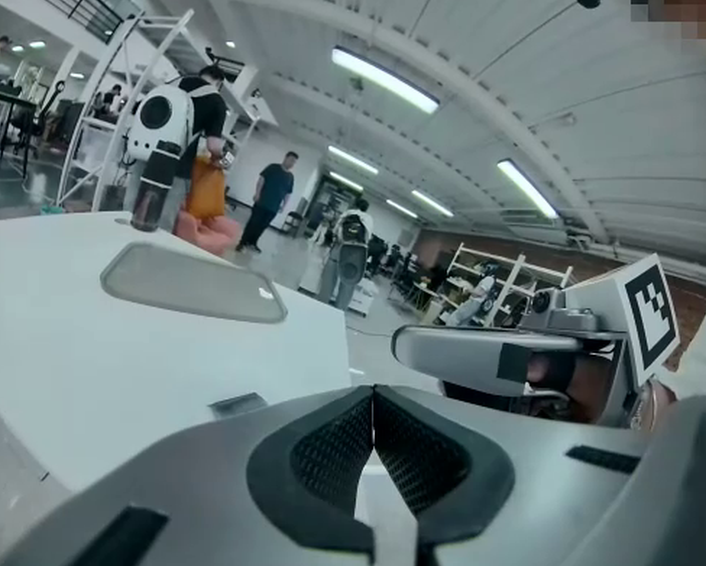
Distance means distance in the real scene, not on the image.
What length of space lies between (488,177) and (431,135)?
49.06 inches

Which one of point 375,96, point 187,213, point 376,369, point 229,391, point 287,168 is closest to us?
point 229,391

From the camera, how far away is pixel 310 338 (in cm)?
45.2

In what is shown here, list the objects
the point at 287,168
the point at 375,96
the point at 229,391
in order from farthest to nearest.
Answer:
the point at 287,168
the point at 375,96
the point at 229,391

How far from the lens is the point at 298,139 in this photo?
490.3 centimetres

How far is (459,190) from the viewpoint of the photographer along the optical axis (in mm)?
4274

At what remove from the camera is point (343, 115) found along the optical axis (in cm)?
326.6

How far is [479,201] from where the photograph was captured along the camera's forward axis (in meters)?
4.01

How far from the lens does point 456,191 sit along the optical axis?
4.39 m

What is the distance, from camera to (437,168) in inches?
144.40

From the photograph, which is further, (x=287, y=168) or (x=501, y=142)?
(x=287, y=168)

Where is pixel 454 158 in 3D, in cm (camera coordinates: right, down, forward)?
(171.9, -215.5, 320.9)

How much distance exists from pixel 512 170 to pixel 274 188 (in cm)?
333.2

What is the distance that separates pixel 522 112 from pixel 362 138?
10.884 feet

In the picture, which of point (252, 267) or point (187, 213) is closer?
point (187, 213)

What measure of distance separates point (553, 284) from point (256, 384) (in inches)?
170.21

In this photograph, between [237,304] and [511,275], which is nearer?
[237,304]

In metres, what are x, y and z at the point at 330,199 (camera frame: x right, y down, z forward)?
(-0.565, -2.028, 5.116)

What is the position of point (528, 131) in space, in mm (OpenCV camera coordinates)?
(1901, -1693, 1667)

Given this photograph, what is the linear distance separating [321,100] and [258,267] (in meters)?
3.02

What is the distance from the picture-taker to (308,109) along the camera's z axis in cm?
374.3

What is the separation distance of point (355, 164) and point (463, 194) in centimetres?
262.4

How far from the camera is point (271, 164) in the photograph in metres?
3.15
